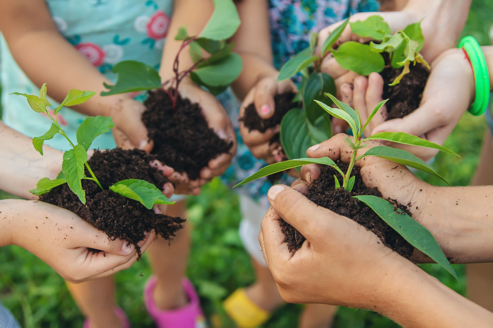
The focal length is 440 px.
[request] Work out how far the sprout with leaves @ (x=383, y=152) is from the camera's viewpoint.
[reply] 11 inches.
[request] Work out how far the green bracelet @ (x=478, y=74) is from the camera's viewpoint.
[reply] 14 inches.
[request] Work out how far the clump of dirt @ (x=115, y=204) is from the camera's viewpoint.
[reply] 12 inches.
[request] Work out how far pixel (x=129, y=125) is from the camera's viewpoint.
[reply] 15 inches.
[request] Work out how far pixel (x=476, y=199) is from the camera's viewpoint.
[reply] 12 inches.
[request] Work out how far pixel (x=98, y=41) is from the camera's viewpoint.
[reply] 18 inches.
